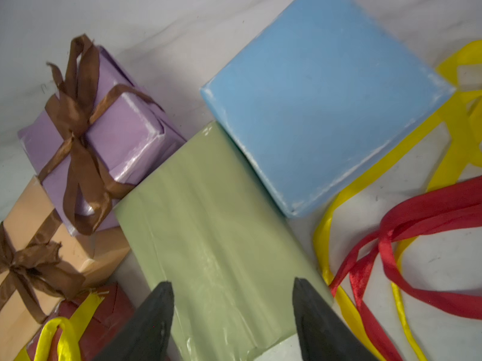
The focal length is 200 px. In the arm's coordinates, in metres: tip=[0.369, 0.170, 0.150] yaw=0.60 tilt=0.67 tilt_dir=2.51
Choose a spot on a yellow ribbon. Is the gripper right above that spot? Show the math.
Yellow ribbon: pixel (468, 134)
Spot straight below the gripper: (254, 259)
Gap right in the image ~ 0.189 m
Gap up in the image ~ 0.101 m
Image right, in the arm's axes = (cos(yaw), sin(yaw)) = (cos(0.60), sin(0.60)) = (0.825, 0.565)
Image up, in the arm's axes = (-sin(yaw), cos(yaw)) = (-0.565, 0.825)
Move = gap right * image right + gap up * image up = 0.189 * (0.825, 0.565) + 0.101 * (-0.565, 0.825) = (0.099, 0.190) m
Goal = tip + move = (0.369, 0.170) + (0.099, 0.190) = (0.468, 0.360) m
Length of the move = sqrt(0.099**2 + 0.190**2) = 0.214 m
Lined up (within 0.02 m)? 0.214 >= 0.02, so no
